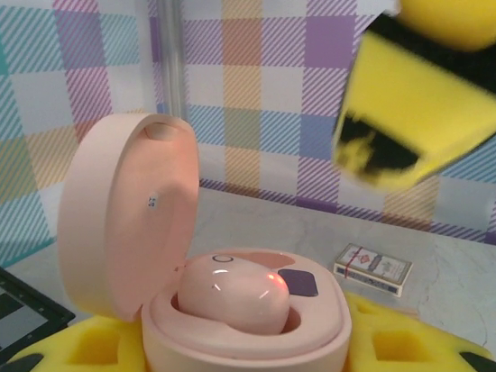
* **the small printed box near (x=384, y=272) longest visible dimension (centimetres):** 8.7
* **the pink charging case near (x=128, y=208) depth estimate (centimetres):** 6.5
